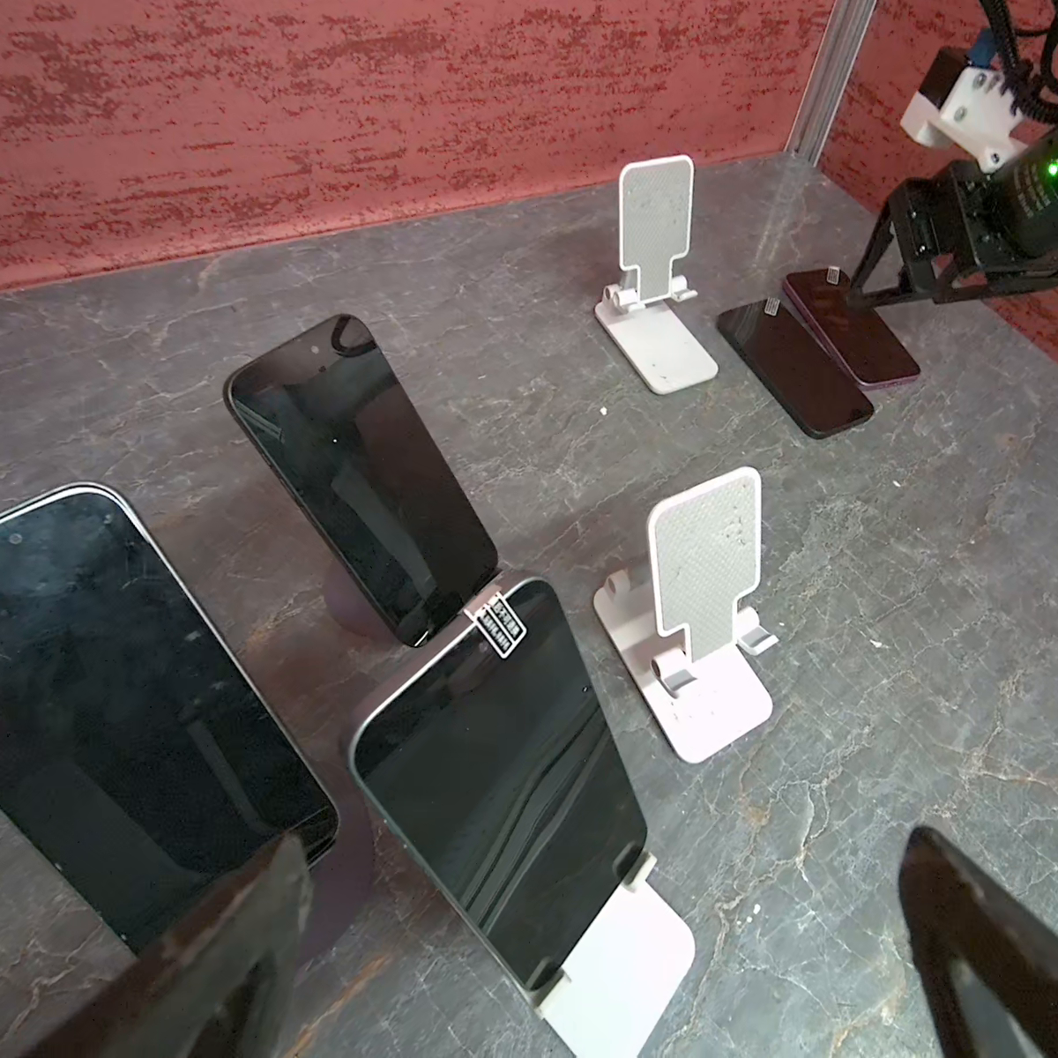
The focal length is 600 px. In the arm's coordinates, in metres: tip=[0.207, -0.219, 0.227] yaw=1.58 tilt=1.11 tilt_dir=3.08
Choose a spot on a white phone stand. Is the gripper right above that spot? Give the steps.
White phone stand: pixel (624, 953)
Where the gripper would land: (544, 946)
Gap right in the image: about 0.039 m
Gap up in the image: about 0.002 m
Image right, in the arm's axes = (cos(yaw), sin(yaw)) = (cos(1.58), sin(1.58)) = (-0.009, 1.000)
Image up, in the arm's axes = (-sin(yaw), cos(yaw)) = (-1.000, -0.009)
Move = gap right * image right + gap up * image up = 0.039 * (-0.009, 1.000) + 0.002 * (-1.000, -0.009) = (-0.002, 0.039) m
New position = tip + move = (0.207, -0.219) + (-0.002, 0.039) = (0.205, -0.180) m
Distance to move = sqrt((-0.002)^2 + 0.039^2) = 0.039 m
Lined up (within 0.02 m)? 0.039 >= 0.02, so no
